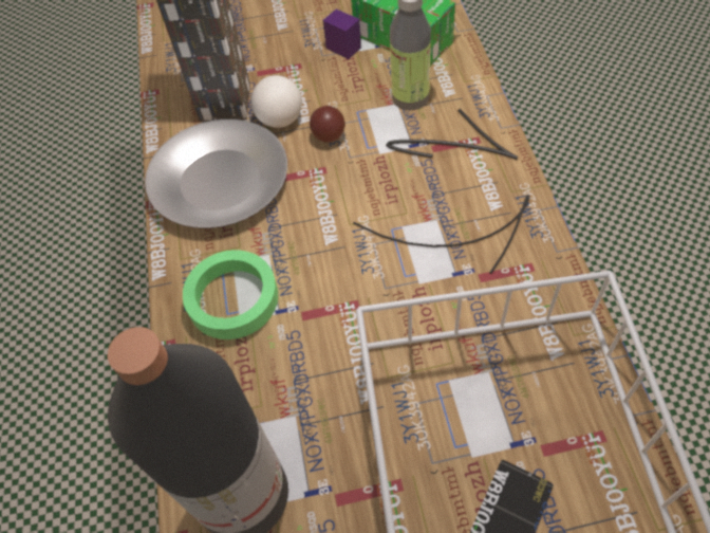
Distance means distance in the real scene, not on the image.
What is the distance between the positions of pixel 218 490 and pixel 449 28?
2.372 ft

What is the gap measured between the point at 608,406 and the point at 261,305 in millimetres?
378

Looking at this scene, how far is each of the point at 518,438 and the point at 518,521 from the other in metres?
0.080

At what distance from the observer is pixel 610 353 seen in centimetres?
69.8

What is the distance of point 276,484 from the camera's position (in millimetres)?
601

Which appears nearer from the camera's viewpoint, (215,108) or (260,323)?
(260,323)

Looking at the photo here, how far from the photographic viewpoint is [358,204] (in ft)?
2.777

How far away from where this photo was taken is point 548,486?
64.2cm

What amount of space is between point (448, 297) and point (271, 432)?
225 mm

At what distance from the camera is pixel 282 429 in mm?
693

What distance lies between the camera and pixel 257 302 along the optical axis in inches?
29.52

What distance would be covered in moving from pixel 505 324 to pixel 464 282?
0.071 m

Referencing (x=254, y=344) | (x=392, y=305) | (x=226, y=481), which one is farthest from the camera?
(x=254, y=344)

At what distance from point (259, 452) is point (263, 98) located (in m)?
0.500

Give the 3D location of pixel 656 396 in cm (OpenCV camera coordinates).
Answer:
(26.8, 11.5, 59.5)

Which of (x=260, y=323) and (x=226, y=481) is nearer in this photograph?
(x=226, y=481)

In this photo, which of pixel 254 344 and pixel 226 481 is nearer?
pixel 226 481

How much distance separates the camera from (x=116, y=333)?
1.537 meters

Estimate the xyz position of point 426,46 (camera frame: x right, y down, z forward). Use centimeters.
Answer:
(8.9, -27.6, 85.1)

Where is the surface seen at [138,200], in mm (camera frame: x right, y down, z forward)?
(-547, -167, 1747)

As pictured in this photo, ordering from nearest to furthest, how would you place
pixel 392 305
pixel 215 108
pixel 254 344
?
pixel 392 305, pixel 254 344, pixel 215 108

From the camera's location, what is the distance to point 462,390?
70.2 cm

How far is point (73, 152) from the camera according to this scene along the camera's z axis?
1854 mm
